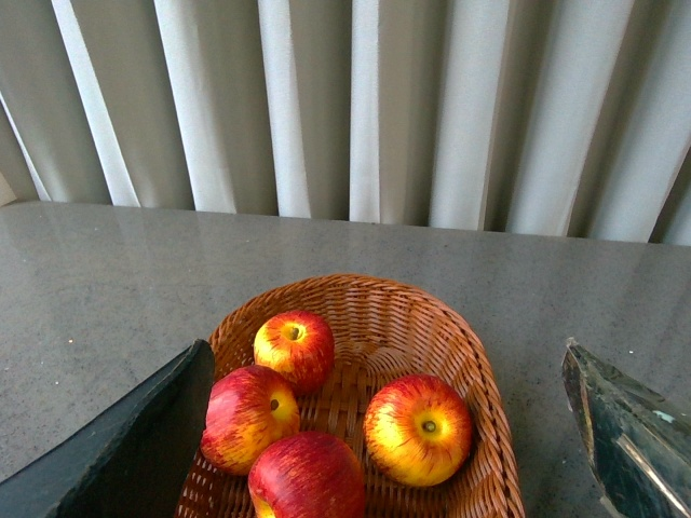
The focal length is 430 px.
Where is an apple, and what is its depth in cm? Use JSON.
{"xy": [308, 475], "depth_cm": 23.3}
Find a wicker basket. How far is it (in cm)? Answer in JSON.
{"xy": [394, 331], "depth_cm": 43.0}
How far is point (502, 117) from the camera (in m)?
0.592
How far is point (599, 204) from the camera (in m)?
0.659
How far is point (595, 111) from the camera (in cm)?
55.0
